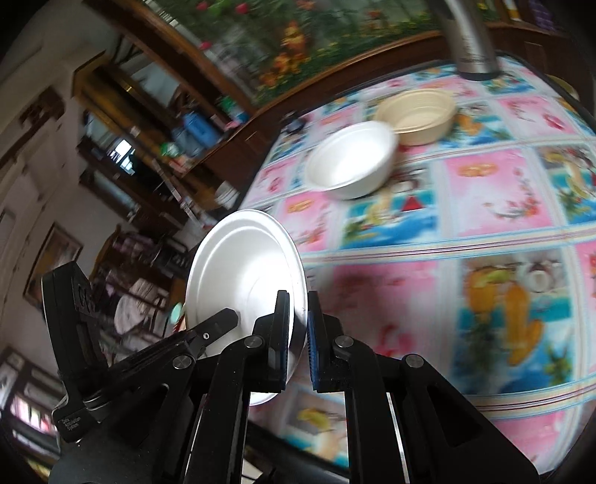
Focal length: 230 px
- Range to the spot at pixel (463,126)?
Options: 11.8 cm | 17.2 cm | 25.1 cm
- 25.1 cm
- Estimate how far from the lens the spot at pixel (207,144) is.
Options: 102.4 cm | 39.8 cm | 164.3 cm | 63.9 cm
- 164.3 cm
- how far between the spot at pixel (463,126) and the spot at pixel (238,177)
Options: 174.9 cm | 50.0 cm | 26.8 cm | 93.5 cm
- 174.9 cm
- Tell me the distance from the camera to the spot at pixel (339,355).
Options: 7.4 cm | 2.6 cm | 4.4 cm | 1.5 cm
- 7.4 cm
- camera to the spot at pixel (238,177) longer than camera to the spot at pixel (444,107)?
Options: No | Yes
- Yes
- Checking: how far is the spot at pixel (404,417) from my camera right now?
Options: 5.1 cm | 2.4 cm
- 5.1 cm
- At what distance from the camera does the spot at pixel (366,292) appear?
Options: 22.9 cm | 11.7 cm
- 22.9 cm
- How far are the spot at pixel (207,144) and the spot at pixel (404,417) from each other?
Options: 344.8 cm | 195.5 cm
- 195.5 cm
